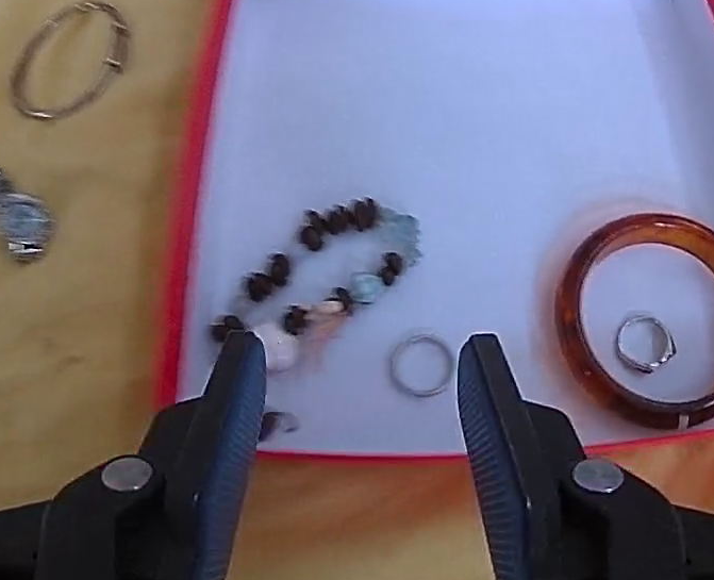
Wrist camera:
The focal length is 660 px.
distance from the point at [39, 239] to the point at [3, 348] (m): 0.049
distance from camera to the point at [522, 13] (m): 0.260
range to the point at [411, 133] (m): 0.245
depth of the point at [130, 410] (m): 0.216
foreground pick, the point at [39, 239] vs the point at [618, 348]: point at [618, 348]
the point at [287, 355] camera range (m): 0.213
direct distance the point at [618, 348]–the point at [130, 410] (m): 0.166
